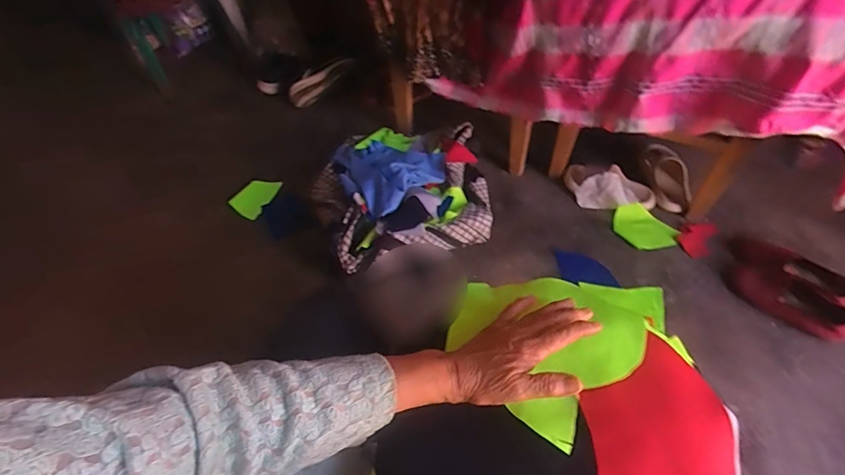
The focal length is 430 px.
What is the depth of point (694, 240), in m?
1.06
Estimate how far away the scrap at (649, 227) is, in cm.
110.0
